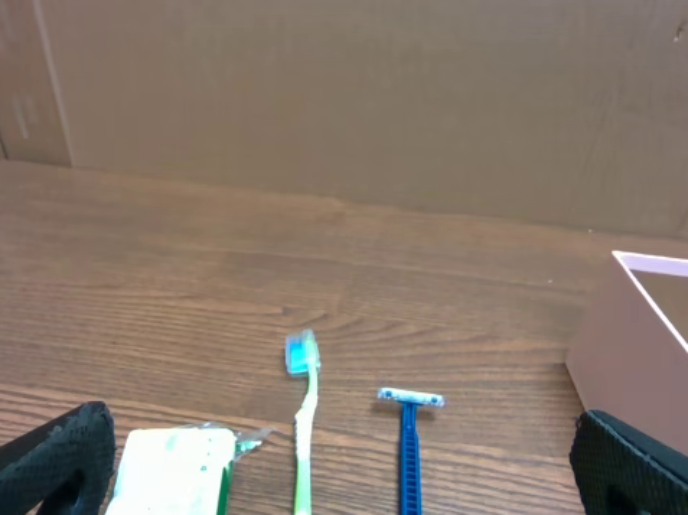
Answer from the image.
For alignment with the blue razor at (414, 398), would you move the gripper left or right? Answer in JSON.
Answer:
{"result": "right"}
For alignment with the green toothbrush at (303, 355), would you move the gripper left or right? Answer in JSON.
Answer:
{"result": "left"}
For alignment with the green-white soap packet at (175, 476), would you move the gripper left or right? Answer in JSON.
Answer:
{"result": "left"}
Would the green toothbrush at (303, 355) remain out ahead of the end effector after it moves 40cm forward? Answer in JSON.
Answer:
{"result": false}
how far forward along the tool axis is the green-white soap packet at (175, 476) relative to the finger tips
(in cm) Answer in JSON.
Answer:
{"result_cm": 9}
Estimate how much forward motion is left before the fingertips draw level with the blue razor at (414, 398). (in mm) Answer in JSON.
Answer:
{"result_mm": 169}
